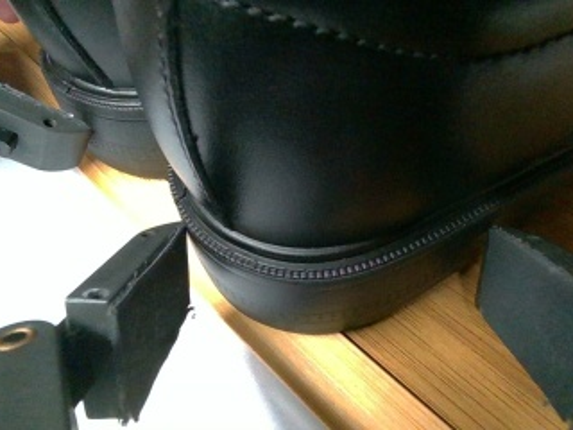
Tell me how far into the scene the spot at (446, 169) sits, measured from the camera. 0.083 m.
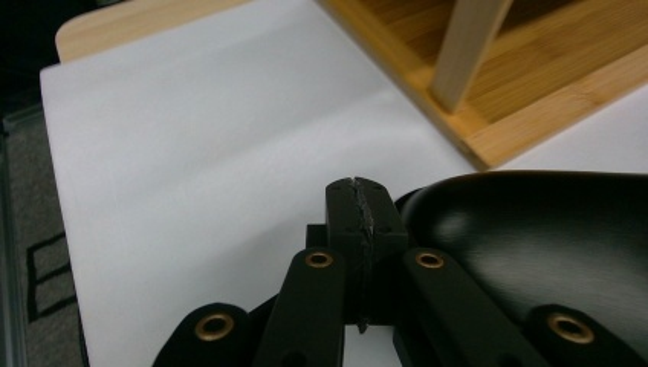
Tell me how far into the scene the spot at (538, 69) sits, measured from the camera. 0.203 m.
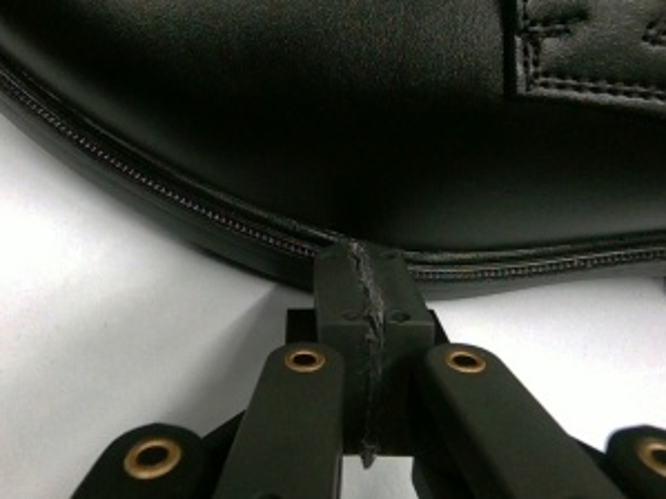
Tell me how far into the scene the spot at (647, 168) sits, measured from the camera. 0.102 m.
